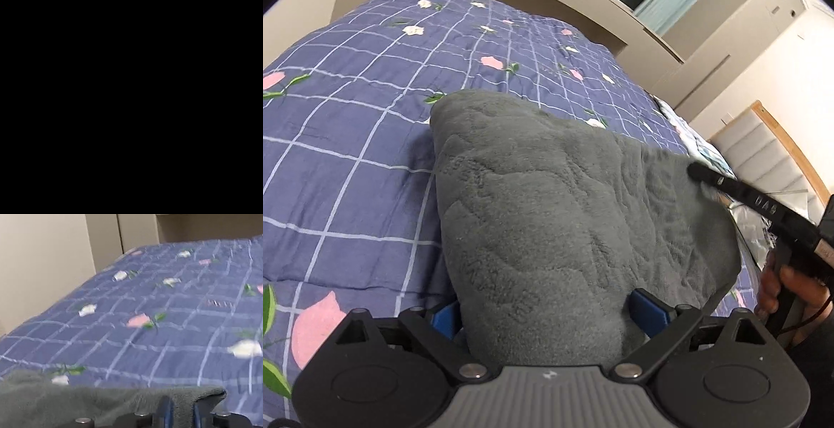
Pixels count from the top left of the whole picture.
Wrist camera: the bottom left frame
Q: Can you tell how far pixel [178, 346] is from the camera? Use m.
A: 0.427 metres
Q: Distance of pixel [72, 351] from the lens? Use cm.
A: 47.9 centimetres
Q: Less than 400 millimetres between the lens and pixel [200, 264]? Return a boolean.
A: False
